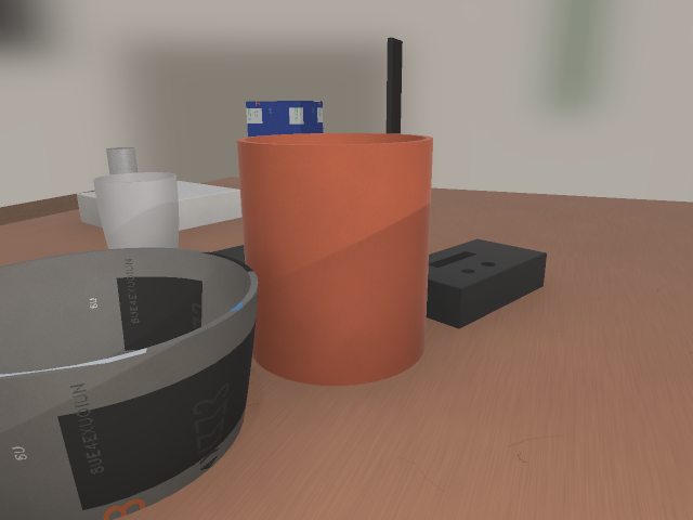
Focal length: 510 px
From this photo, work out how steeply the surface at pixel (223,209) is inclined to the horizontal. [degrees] 90
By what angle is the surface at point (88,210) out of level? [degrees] 90
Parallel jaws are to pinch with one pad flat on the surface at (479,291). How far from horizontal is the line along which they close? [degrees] 0
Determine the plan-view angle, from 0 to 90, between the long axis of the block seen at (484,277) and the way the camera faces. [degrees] 46
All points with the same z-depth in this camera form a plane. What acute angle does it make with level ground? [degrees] 73
